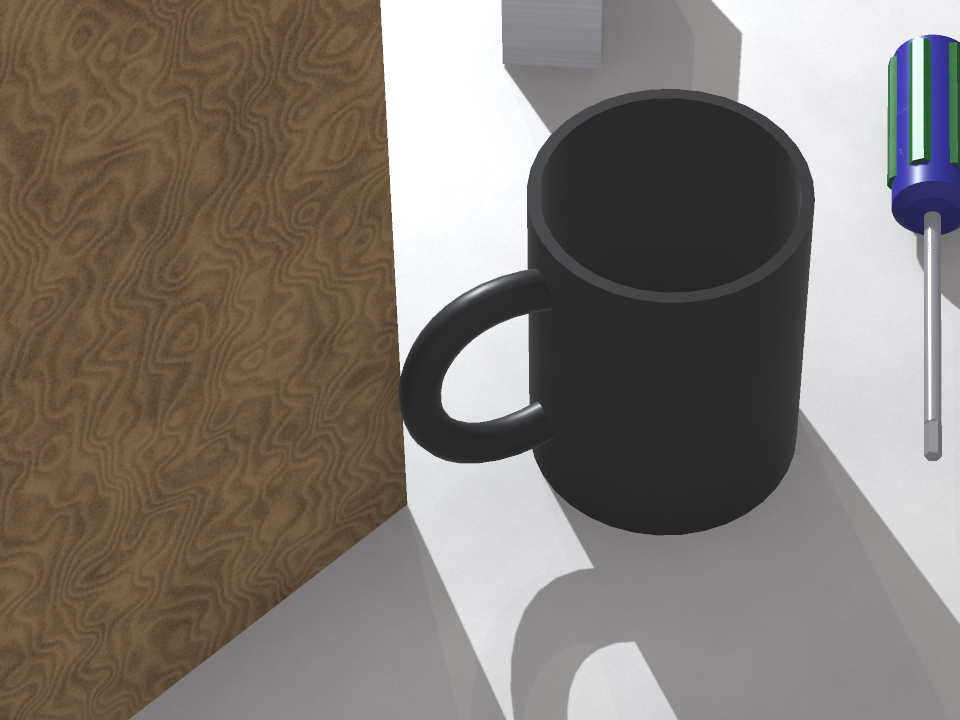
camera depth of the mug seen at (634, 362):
858 millimeters.
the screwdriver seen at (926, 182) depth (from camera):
950 millimeters.
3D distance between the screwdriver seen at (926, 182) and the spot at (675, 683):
155 millimeters.
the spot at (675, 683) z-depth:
879 millimeters.
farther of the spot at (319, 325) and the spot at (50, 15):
The spot at (319, 325).
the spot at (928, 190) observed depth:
950 millimeters.
